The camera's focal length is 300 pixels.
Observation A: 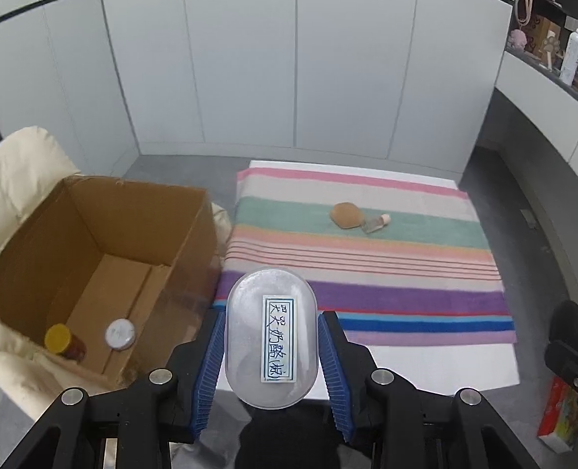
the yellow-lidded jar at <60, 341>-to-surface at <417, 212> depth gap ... 0.269m.
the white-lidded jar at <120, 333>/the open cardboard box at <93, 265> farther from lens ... The open cardboard box.
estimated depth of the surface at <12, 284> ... 0.326m.
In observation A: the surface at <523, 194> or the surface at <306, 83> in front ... The surface at <306, 83>.
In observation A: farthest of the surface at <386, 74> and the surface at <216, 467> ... The surface at <386, 74>.
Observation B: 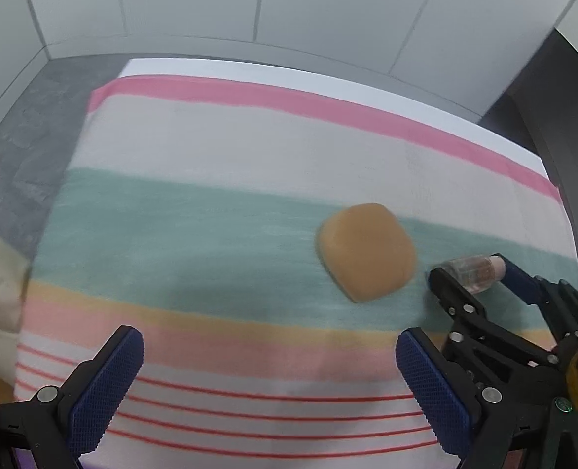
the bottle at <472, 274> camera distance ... 0.177m.
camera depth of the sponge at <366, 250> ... 0.186m.
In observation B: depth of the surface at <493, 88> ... 0.835m.
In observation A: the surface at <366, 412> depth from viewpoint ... 0.066m.
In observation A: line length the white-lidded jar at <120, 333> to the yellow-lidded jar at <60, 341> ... 0.110m.
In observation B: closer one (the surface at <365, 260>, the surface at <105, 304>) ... The surface at <105, 304>.
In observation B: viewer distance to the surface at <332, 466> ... 0.140m.
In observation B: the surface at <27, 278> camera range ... 0.139m.
